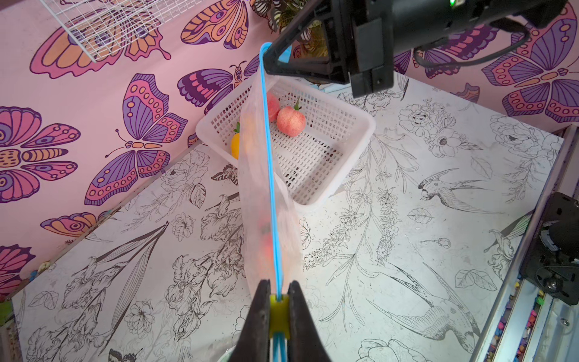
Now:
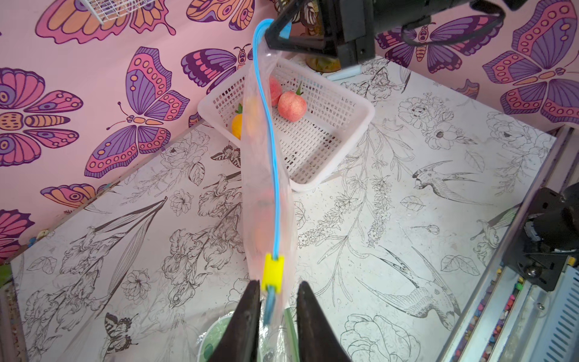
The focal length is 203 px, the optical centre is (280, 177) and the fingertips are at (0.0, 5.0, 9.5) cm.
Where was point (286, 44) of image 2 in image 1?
[286, 69]
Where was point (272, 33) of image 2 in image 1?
[271, 57]
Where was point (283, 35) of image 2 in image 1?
[282, 59]
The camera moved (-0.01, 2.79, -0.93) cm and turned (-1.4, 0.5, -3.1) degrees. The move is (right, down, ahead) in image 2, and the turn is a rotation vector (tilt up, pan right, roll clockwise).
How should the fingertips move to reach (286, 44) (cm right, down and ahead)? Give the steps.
In image 1: (286, 69)
Lens distortion: small, but non-square pixels can throw off triangulation
Depth: about 20.9 cm
Right of the camera: about 0.7 cm
Down from the camera: about -12.8 cm
Offset = (right, down, depth) - fingertips = (0.7, -12.8, 20.9) - (0.0, 5.0, 9.5) = (0.7, -17.8, 11.4) cm
If I closed now, would that point be between the fingertips? no
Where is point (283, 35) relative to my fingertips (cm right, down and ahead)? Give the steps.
In image 1: (282, 59)
Lens distortion: small, but non-square pixels can throw off triangulation
Depth: about 20.8 cm
Right of the camera: about 0.3 cm
Down from the camera: about -13.6 cm
Offset = (right, down, depth) - fingertips = (0.3, -13.6, 20.8) - (0.0, 5.0, 9.5) = (0.3, -18.6, 11.3) cm
If I closed now, would that point be between the fingertips? no
